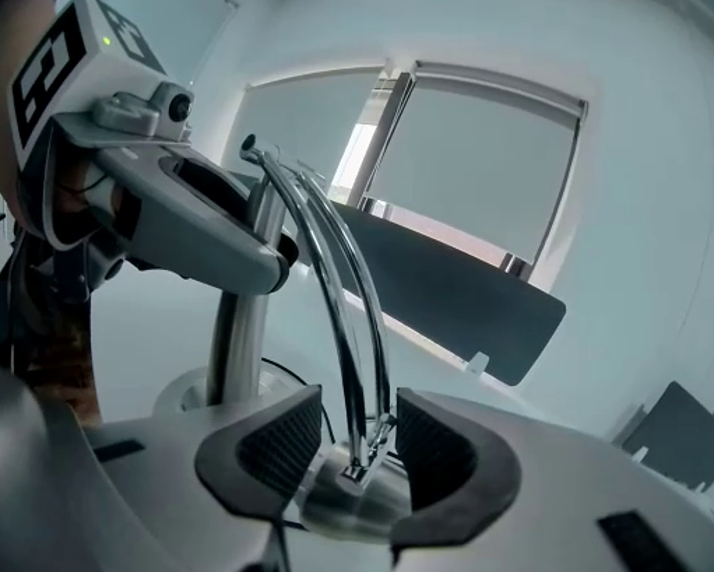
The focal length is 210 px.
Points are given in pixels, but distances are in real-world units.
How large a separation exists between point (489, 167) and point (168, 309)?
3.239 ft

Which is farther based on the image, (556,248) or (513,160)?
(513,160)

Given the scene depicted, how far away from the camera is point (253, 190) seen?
4.52 inches

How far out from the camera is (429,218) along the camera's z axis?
766mm

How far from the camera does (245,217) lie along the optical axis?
0.338ft

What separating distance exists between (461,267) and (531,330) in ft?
0.742

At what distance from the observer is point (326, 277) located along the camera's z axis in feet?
0.342

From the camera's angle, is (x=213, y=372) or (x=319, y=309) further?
(x=319, y=309)

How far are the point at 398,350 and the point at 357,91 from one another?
1.123 meters

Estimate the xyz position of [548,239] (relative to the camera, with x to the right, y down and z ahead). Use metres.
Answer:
(0.651, -0.160, 0.562)

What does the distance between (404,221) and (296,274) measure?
70.5 cm

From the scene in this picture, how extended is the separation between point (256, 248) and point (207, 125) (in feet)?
6.719

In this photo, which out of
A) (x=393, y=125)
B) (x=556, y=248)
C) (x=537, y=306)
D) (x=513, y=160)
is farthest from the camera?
(x=393, y=125)

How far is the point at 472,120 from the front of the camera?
629mm

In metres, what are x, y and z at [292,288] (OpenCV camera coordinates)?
(-0.177, 0.008, 0.570)

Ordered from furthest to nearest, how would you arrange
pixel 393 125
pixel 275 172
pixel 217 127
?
pixel 217 127 > pixel 393 125 > pixel 275 172

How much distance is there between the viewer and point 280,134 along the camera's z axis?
3.407 ft

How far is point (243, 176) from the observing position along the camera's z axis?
3.028 feet

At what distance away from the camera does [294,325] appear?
41.7 centimetres

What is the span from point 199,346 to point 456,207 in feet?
2.727

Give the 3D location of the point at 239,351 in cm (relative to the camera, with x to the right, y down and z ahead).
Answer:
(-7.2, 4.0, 11.7)

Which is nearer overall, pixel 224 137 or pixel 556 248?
pixel 556 248

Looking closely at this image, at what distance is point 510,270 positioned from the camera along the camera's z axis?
70.6 centimetres
